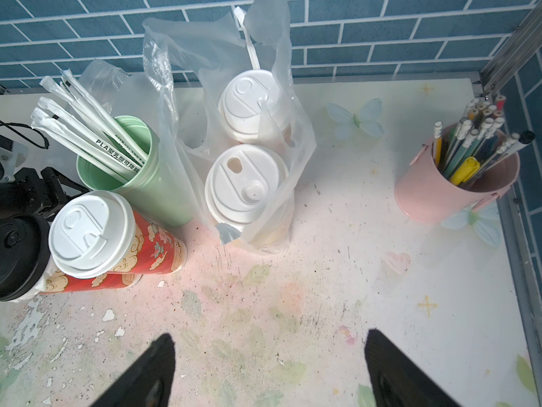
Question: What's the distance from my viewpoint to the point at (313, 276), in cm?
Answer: 36.9 centimeters

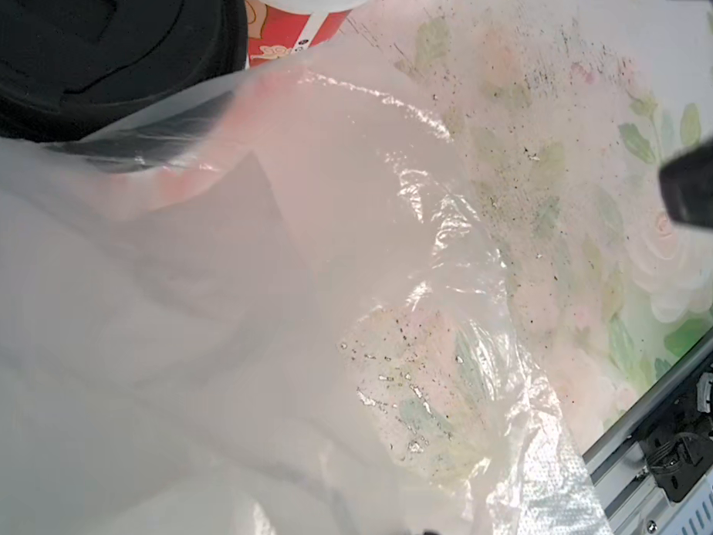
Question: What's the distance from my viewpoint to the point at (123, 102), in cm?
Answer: 14.5 centimeters

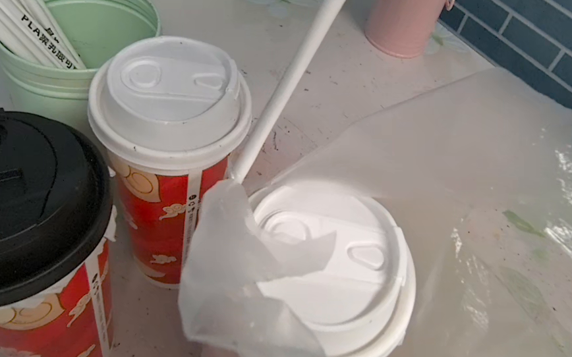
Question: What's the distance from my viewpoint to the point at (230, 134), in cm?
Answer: 23.7 centimeters

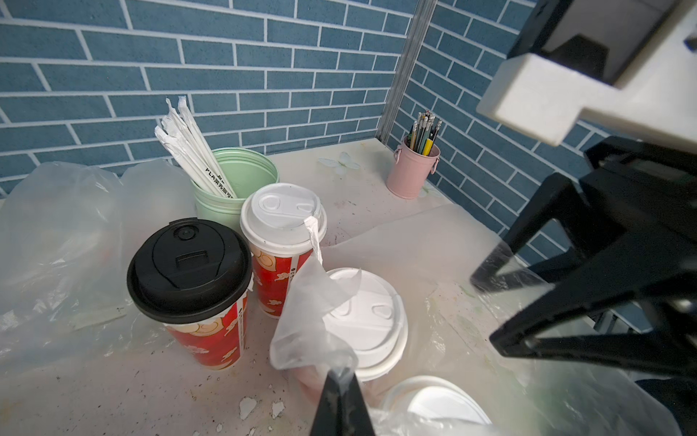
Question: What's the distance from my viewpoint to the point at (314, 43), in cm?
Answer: 54.0 centimeters

